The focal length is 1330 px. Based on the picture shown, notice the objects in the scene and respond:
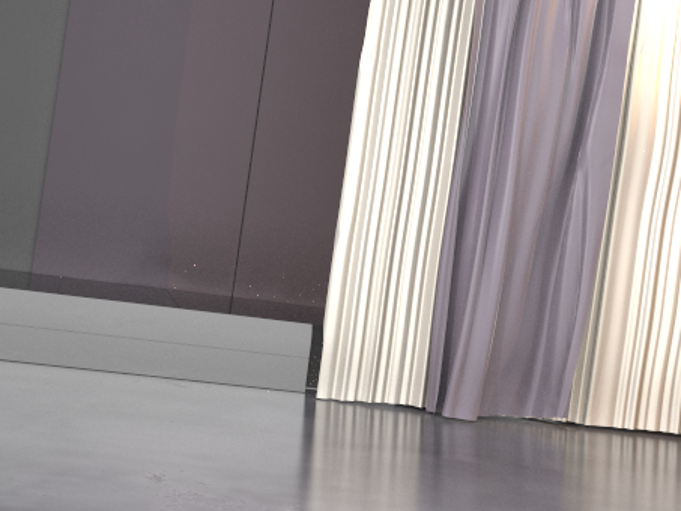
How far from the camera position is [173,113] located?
21.8 feet

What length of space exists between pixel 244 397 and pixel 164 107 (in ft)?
6.04

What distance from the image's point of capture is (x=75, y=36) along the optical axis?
6.55 metres

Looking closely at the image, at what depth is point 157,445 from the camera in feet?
13.8

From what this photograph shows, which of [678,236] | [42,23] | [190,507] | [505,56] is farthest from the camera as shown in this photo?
[42,23]

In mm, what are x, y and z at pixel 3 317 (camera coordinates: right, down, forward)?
(-1399, 256, 5580)

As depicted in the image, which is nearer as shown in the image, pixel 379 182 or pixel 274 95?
pixel 379 182

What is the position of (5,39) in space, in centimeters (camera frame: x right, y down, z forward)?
(-164, -106, 650)

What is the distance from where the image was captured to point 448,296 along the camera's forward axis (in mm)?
5596

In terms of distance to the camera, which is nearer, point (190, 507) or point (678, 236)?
point (190, 507)

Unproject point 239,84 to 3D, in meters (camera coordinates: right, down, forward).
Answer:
(-0.51, -0.87, 6.71)

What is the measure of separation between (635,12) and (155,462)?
315 centimetres

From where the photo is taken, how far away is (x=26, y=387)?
4.98 meters

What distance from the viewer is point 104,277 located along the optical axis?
664 cm

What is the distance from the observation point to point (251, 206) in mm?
6761

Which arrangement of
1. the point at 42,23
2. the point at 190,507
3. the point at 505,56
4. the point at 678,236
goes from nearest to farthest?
the point at 190,507 → the point at 505,56 → the point at 678,236 → the point at 42,23

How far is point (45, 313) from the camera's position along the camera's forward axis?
561 centimetres

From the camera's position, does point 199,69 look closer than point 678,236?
No

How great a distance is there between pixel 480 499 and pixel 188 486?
909 mm

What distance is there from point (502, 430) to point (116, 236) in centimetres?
226

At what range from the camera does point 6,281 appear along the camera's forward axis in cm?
586

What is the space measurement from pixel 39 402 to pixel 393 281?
5.54 feet

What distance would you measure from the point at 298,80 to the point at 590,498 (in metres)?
3.15
